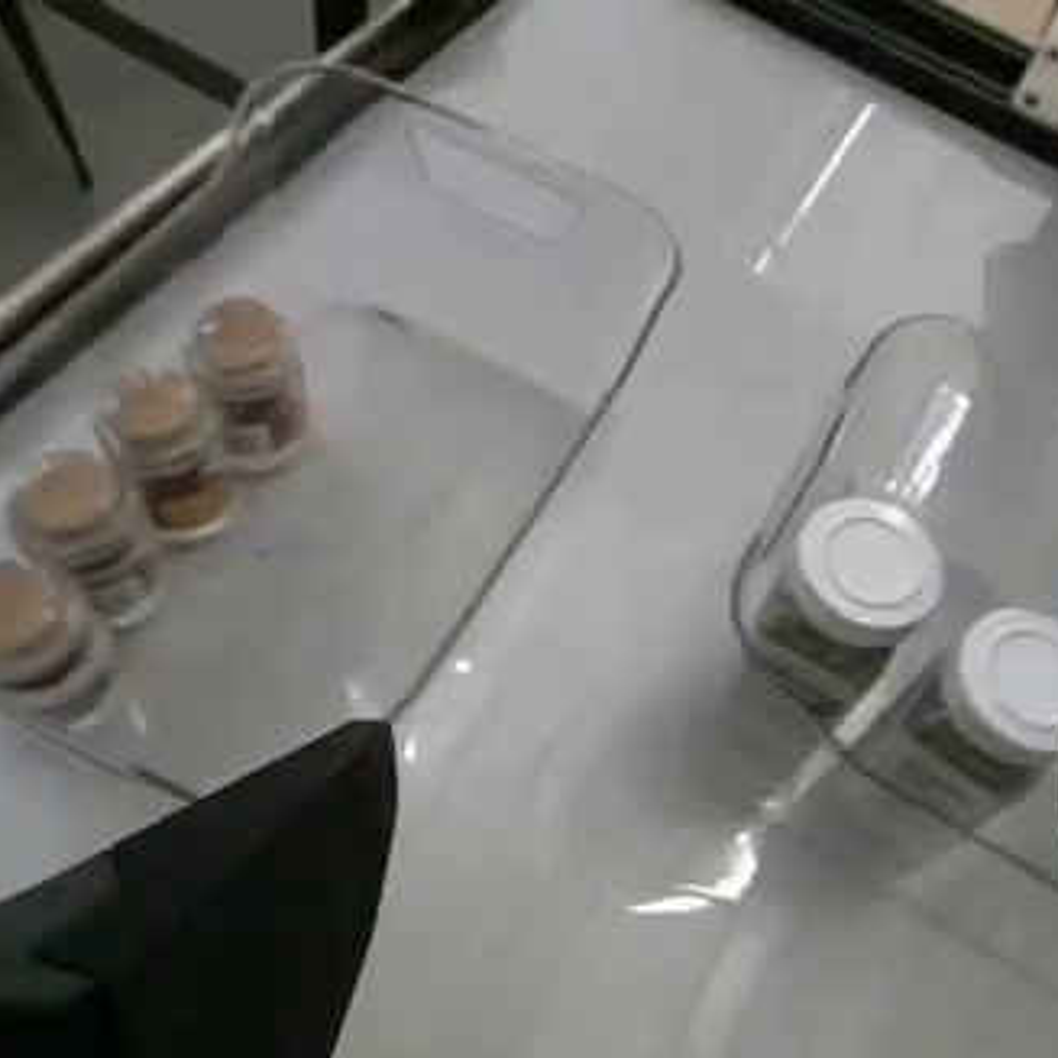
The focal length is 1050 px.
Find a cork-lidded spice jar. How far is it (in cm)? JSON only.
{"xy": [244, 357], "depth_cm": 37.0}
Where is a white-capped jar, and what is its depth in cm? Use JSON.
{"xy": [965, 742], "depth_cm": 30.4}
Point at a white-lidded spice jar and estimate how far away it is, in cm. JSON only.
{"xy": [865, 577], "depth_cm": 30.7}
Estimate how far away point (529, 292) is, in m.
0.491
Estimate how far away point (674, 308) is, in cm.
50.2
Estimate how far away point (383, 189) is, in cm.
50.7
